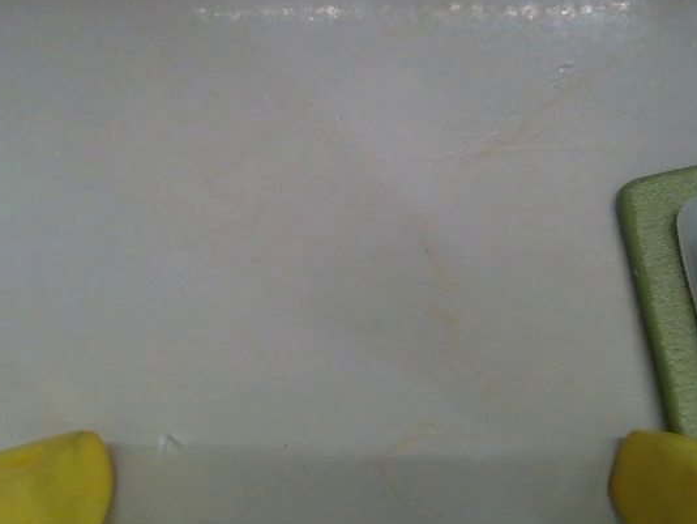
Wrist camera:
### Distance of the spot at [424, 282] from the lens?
approx. 9.4 cm

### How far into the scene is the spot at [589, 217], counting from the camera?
approx. 9.3 cm

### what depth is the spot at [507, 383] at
approx. 9.3 cm

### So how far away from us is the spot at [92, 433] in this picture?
approx. 9.1 cm

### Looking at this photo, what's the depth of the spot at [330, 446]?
approx. 9.5 cm

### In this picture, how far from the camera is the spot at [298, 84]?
approx. 9.7 cm

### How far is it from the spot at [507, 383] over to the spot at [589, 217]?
approx. 3.4 cm

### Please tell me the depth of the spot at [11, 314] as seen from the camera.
approx. 9.9 cm

